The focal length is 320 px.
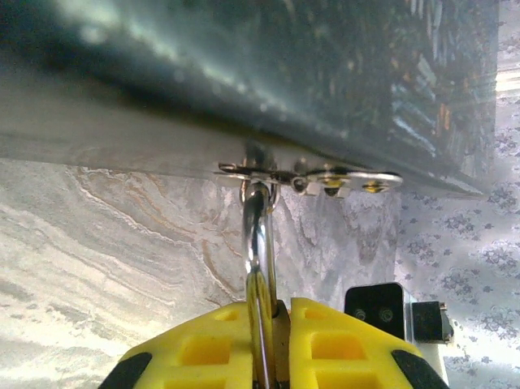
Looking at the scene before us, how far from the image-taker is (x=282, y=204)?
221 mm

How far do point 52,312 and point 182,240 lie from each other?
57mm

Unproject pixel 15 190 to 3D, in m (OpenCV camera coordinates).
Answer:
(-0.072, -0.001, 0.091)

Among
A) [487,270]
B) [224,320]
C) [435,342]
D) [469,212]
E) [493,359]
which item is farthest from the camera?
[469,212]

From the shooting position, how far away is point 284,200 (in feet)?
0.733

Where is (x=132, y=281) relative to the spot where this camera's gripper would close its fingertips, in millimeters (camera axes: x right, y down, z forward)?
(-53, -1, 31)

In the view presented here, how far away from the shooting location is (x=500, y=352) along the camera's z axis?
20.52 inches

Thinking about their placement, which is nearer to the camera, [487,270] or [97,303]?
[97,303]

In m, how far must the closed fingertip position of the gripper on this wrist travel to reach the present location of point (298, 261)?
0.156

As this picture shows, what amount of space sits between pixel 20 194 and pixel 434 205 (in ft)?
2.294

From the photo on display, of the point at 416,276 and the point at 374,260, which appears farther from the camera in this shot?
the point at 416,276

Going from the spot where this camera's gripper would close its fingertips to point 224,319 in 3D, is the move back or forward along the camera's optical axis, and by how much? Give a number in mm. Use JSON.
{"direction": "back", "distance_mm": 18}

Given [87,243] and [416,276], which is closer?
[87,243]

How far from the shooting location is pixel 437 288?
0.599m

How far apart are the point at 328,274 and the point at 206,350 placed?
24.2 centimetres

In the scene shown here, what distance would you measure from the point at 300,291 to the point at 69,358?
17.4 cm

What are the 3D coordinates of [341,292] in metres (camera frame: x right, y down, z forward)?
(0.081, 0.102, 0.331)

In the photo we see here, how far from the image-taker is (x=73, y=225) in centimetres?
10.5

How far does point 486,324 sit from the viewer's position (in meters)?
0.543

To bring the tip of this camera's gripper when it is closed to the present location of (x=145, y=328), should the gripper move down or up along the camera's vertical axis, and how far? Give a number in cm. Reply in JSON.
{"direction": "down", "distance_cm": 2.0}

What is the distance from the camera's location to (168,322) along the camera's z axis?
0.140 m

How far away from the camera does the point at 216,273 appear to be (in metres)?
0.166

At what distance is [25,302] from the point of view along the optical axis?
0.309ft

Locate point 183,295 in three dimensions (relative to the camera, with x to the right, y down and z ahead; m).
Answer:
(-0.037, 0.047, 0.148)

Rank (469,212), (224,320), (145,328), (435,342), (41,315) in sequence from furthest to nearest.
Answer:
(469,212) → (435,342) → (145,328) → (41,315) → (224,320)

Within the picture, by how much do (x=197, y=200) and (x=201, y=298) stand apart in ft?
0.160
